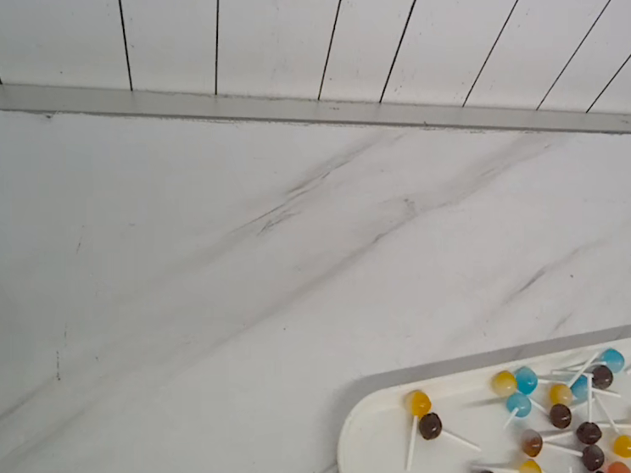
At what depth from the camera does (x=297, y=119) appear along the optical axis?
436 mm

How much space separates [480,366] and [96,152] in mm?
272

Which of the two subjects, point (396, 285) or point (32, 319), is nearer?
point (32, 319)

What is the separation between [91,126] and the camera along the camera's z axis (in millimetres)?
392

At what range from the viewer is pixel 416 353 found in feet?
1.148

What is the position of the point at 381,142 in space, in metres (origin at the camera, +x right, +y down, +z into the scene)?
(0.053, -0.063, 0.432)

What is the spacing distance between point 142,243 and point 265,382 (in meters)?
0.107

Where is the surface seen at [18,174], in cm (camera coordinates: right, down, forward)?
(-16.8, -3.1, 36.5)

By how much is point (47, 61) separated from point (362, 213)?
0.219 m

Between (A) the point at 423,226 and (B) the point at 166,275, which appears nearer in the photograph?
(B) the point at 166,275

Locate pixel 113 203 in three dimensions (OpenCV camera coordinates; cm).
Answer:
(-11.7, -1.6, 36.6)

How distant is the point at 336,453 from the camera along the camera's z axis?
0.309 meters

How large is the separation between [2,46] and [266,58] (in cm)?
15.9

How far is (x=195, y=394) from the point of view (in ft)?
1.035

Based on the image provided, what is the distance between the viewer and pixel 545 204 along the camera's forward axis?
0.433 meters

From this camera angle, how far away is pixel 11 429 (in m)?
0.292

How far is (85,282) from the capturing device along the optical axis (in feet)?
1.108

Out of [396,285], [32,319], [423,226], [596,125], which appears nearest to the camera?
[32,319]

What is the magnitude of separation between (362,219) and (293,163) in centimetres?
6.0

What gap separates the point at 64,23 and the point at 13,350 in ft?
0.616

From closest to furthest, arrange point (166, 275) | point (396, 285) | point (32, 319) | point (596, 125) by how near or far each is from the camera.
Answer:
point (32, 319) → point (166, 275) → point (396, 285) → point (596, 125)

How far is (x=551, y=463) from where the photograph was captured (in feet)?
1.062
